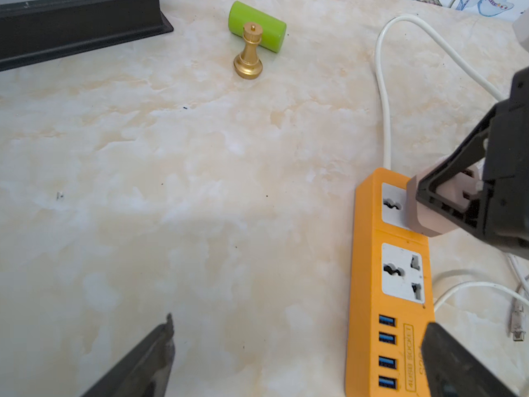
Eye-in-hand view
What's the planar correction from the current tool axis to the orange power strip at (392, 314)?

Right: 2.3 inches / down: 2.4 inches

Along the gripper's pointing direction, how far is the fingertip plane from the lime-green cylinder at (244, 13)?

10.4 inches

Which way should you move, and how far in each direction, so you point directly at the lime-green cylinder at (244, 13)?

Left: 2.2 inches / up: 4.1 inches

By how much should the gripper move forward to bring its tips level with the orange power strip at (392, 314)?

2.4 inches

